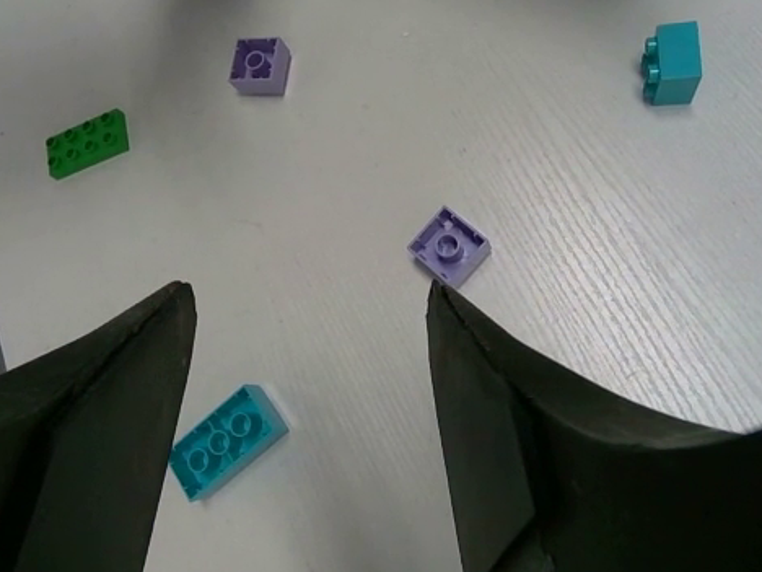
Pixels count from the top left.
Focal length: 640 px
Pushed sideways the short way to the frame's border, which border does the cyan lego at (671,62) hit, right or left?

right

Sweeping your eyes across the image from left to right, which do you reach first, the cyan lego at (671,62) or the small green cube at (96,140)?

the small green cube

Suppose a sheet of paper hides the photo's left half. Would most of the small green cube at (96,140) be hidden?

yes

